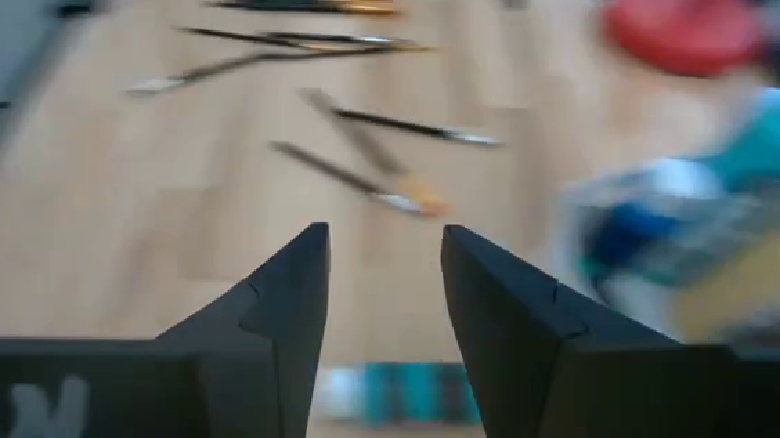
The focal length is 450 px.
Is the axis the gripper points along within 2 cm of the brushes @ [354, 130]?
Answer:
no
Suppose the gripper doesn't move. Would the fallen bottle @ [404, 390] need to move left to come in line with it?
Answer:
yes
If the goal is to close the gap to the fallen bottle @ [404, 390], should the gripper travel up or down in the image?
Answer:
down
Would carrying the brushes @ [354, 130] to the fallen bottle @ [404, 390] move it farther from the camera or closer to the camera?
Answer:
closer
